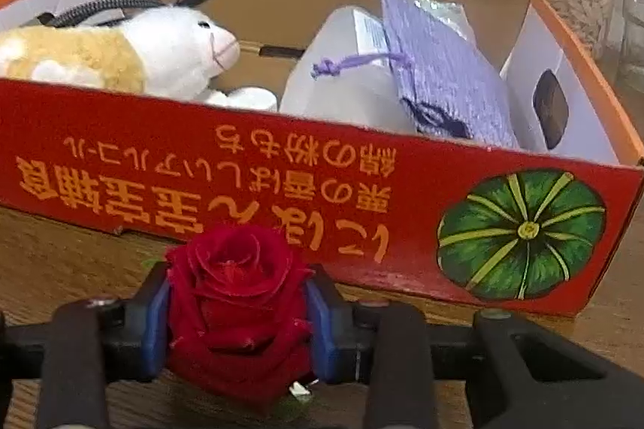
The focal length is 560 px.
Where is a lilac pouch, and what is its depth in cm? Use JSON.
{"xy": [456, 95], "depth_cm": 21.1}
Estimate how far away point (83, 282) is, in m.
0.209
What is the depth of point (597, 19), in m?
0.408
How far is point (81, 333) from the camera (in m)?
0.083
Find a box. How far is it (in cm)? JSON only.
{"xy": [394, 210], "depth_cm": 18.2}
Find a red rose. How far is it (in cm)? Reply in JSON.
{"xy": [239, 309], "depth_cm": 11.9}
